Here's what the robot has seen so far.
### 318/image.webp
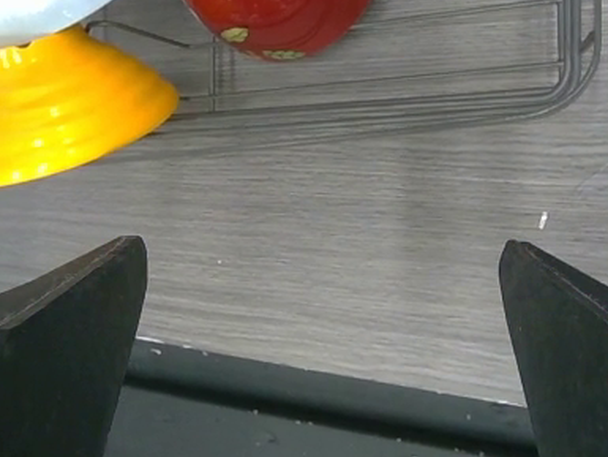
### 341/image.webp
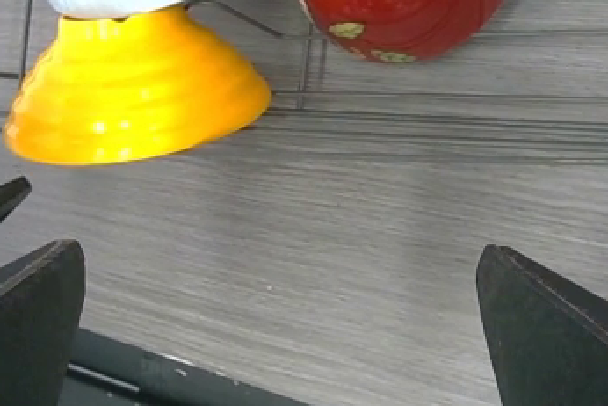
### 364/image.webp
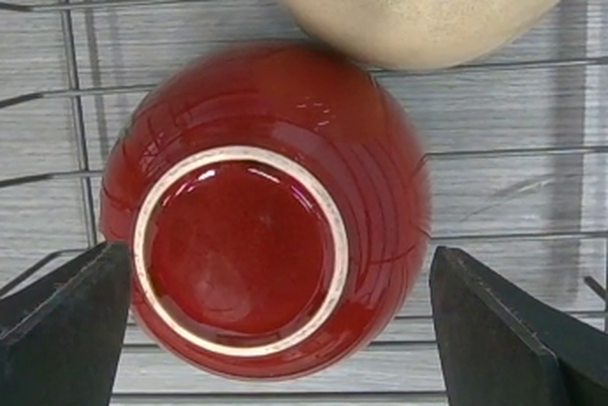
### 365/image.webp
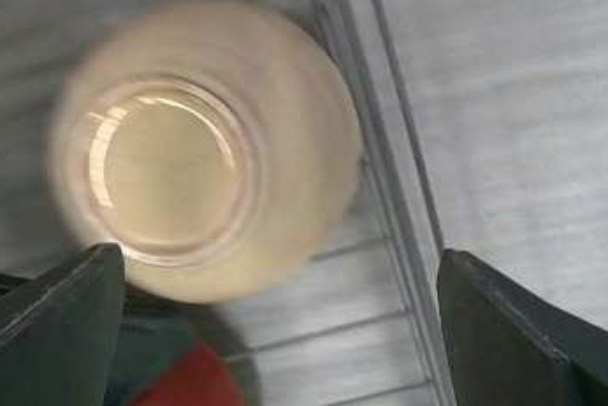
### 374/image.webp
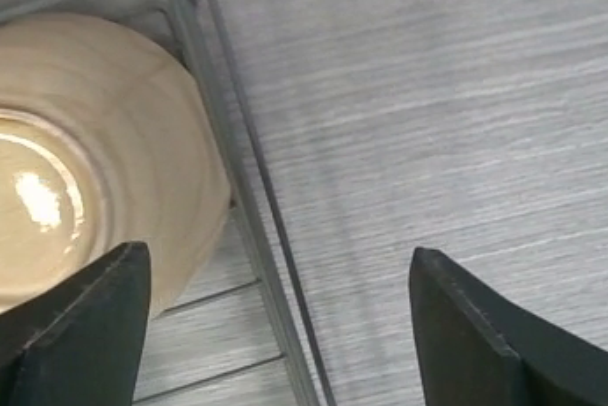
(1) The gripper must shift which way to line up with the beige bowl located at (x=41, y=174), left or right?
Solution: left
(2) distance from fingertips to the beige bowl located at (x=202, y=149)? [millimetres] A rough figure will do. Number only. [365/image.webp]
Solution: 68
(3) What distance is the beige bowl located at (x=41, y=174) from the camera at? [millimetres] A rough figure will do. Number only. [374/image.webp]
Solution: 181
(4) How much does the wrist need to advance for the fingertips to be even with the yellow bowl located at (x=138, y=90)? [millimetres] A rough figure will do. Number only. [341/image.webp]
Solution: 131
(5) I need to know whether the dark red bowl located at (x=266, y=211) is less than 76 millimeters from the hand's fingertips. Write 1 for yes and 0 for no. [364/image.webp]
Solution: 1
